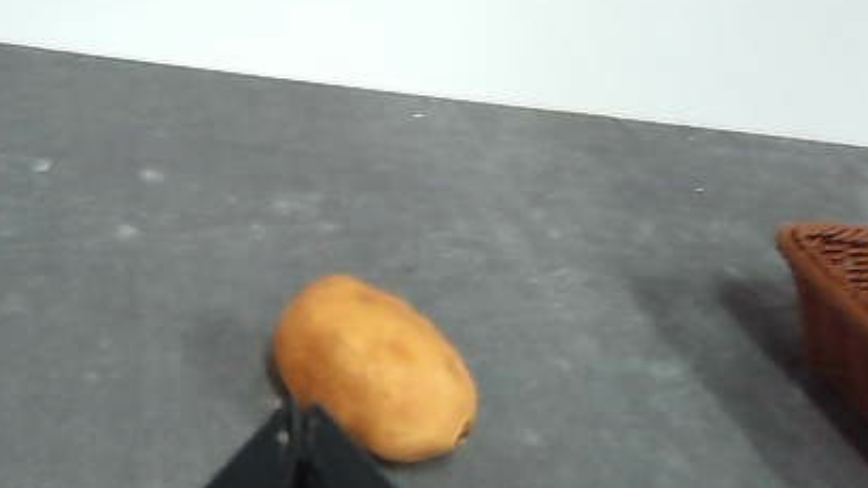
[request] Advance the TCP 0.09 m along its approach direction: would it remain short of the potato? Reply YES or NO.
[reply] YES
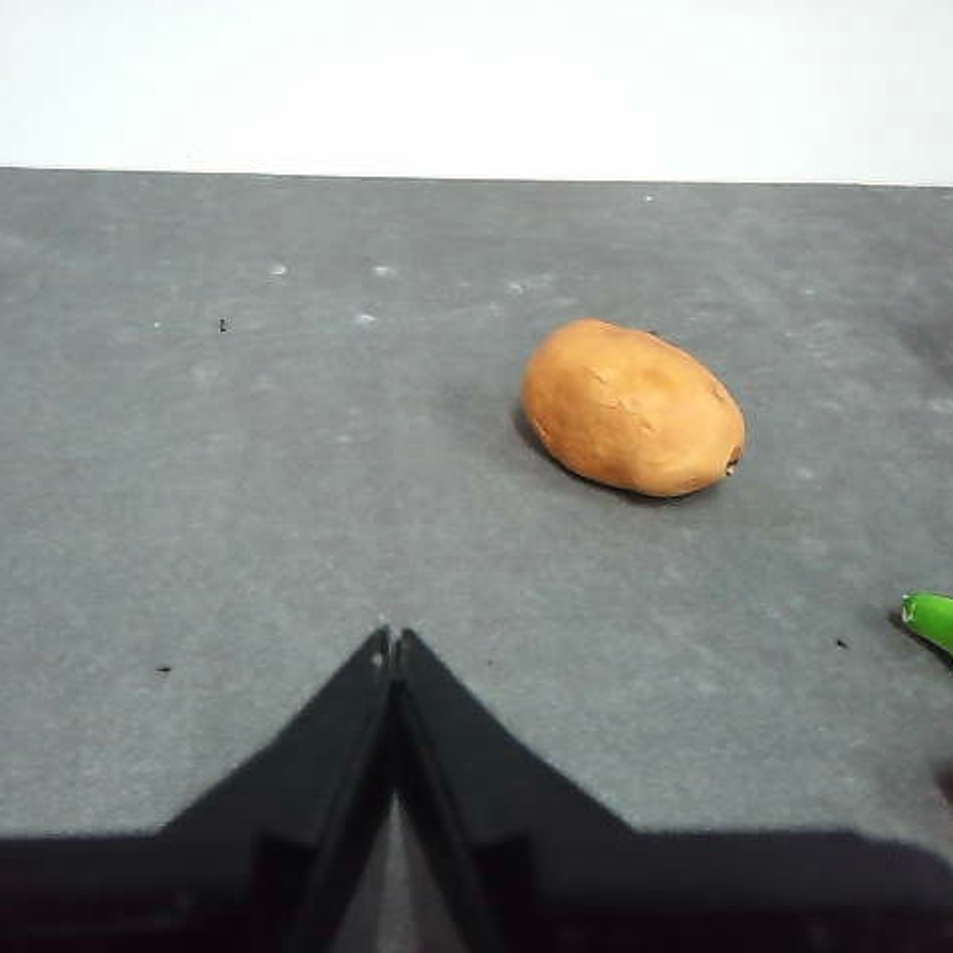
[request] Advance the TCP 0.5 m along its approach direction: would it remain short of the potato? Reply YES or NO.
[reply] NO
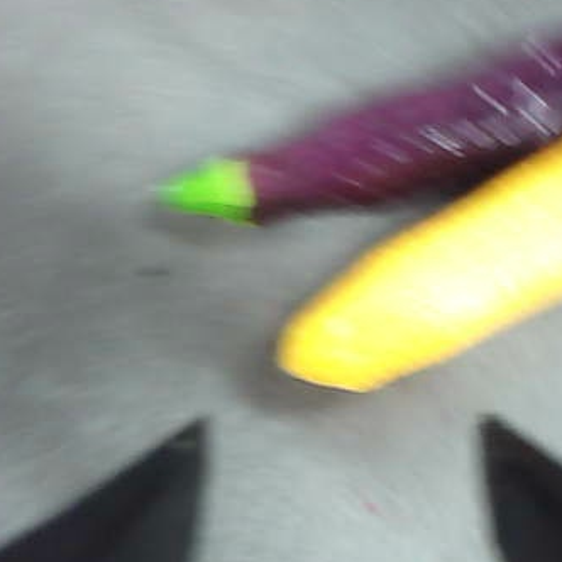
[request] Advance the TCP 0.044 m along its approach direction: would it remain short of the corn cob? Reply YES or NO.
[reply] YES
